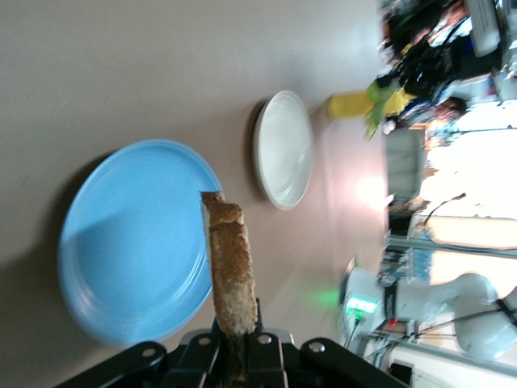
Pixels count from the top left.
Operator: Measured from the camera, what are the coordinates of the bread slice along x right, y down, z forward? Please use inches.
Robot: (-0.5, 1.0, 5.0)
